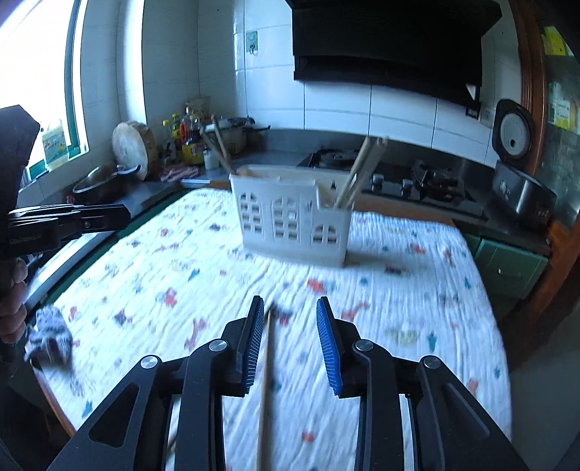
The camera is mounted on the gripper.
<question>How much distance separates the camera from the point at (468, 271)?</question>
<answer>~13.8 in</answer>
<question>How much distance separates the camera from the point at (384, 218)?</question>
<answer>~20.5 in</answer>
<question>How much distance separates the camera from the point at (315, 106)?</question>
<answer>~40.2 in</answer>
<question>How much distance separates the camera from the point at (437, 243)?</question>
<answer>~16.8 in</answer>
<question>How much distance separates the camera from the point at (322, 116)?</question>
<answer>~41.1 in</answer>
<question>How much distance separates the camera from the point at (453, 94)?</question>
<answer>~27.4 in</answer>
